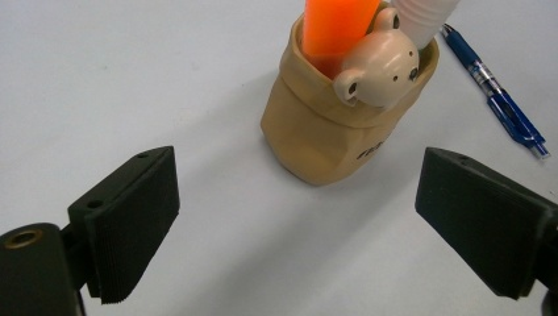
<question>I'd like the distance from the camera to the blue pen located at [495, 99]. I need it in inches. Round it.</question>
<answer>~9 in</answer>
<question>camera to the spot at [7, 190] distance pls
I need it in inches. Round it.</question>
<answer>~6 in</answer>
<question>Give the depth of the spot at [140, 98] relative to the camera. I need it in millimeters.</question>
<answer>~197 mm</answer>
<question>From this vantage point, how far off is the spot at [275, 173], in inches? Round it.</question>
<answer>~7 in</answer>
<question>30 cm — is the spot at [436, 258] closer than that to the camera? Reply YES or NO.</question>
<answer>YES</answer>
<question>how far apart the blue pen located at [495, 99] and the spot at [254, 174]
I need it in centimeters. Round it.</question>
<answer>~21 cm</answer>
